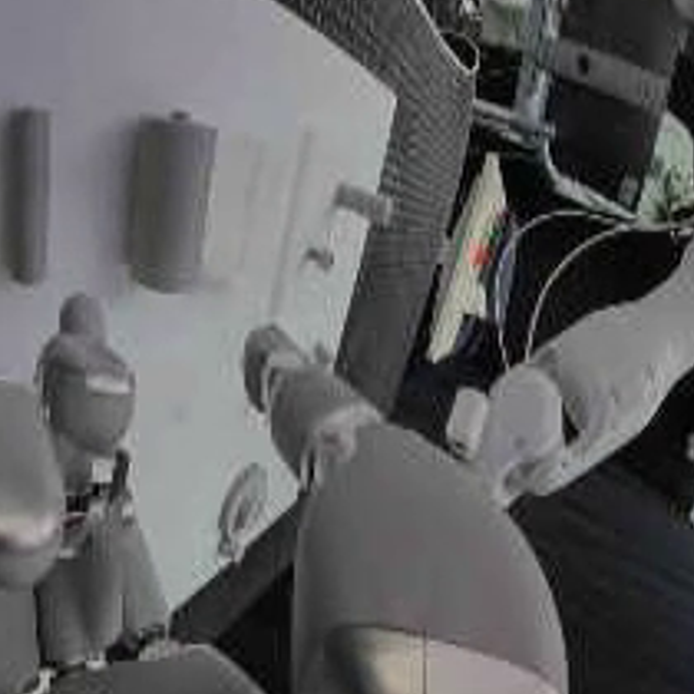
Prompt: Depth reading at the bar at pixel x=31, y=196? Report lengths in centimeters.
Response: Looks like 11.5cm.

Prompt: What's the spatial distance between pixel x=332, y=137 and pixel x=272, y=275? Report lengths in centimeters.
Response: Estimated: 9.5cm.

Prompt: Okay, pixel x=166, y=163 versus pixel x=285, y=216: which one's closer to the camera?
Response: Pixel x=166, y=163 is nearer the lens.

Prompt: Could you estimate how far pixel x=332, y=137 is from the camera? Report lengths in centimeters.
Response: Approximately 31.9cm.

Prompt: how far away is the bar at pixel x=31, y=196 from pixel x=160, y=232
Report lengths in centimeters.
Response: Around 5.7cm.

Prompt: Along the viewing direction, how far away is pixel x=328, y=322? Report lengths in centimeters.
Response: I'd say 42.3cm.

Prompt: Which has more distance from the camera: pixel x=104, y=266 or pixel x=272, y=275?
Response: Pixel x=272, y=275 is the farther one.

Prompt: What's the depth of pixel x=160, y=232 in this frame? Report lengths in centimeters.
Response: 16.6cm or so.

